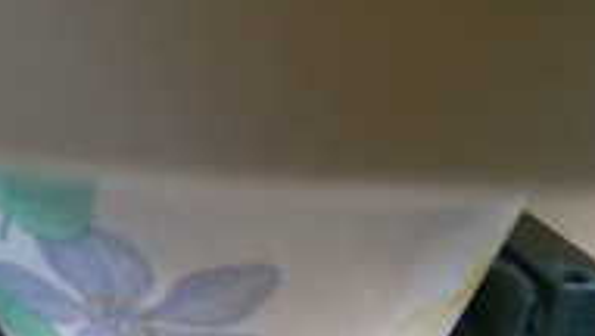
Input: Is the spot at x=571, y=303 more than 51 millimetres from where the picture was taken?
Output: Yes.
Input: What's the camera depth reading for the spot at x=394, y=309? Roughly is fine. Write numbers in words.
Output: Sixty-four millimetres.
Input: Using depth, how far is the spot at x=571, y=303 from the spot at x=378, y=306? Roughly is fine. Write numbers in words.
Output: Twenty-four millimetres.
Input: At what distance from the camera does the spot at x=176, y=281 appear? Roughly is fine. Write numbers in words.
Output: Fifty-five millimetres.
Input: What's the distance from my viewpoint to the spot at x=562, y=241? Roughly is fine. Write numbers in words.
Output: Eighty-five millimetres.
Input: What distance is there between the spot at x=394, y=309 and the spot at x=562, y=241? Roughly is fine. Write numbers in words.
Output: Thirty millimetres.
